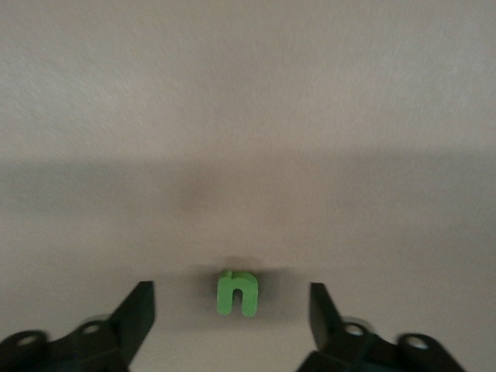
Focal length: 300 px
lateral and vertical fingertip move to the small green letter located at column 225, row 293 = 0.4 cm to the left, 0.5 cm up
